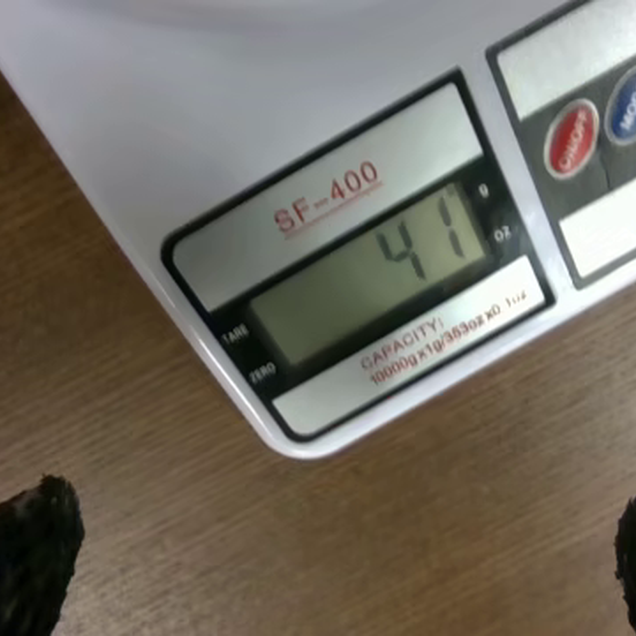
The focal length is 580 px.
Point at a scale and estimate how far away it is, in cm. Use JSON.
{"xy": [387, 175], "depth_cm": 11.4}
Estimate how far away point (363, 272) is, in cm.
12.0
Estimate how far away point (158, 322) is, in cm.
13.7
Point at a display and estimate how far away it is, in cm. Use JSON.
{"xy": [403, 257], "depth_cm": 12.1}
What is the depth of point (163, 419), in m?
0.144
